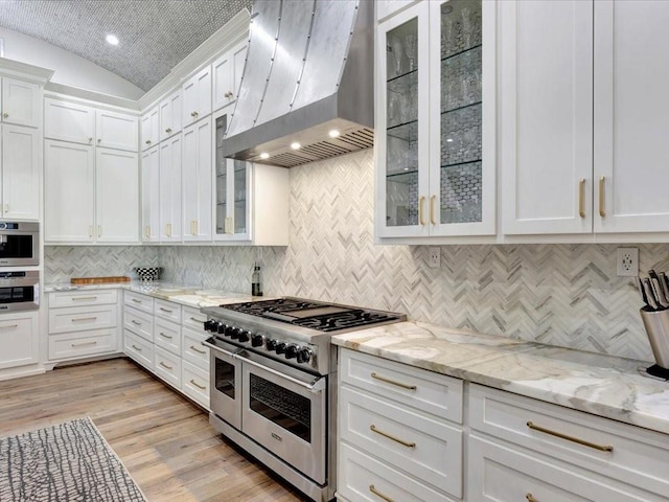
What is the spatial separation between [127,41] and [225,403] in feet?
13.4

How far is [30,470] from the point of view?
2436 mm

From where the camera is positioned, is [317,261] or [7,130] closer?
[317,261]

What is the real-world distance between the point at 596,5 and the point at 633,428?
53.0 inches

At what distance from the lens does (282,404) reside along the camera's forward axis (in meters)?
2.25

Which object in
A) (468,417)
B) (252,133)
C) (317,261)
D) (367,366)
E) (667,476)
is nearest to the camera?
(667,476)

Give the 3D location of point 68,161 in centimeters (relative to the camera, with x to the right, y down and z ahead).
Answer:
(-306, -103, 467)

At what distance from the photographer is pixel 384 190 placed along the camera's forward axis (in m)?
2.14

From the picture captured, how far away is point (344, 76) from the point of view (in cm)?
207

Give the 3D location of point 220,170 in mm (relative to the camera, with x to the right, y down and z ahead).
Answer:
(-992, -693, 3516)

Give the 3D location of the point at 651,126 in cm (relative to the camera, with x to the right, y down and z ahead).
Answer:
(100, -40, 128)

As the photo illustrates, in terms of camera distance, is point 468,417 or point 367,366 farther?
point 367,366

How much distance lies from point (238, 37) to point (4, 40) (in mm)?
3321

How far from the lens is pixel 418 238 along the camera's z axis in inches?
78.4

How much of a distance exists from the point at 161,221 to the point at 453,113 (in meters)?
3.64

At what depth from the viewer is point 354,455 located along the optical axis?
1925 mm

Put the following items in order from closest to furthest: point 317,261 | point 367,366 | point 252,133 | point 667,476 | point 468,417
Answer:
point 667,476 → point 468,417 → point 367,366 → point 252,133 → point 317,261

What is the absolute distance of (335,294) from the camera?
292 centimetres

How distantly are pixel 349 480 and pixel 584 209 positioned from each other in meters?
1.57

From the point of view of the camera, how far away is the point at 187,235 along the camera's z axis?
3971mm

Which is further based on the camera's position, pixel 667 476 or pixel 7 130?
pixel 7 130

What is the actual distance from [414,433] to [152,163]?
4.31 meters

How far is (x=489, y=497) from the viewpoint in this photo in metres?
1.42
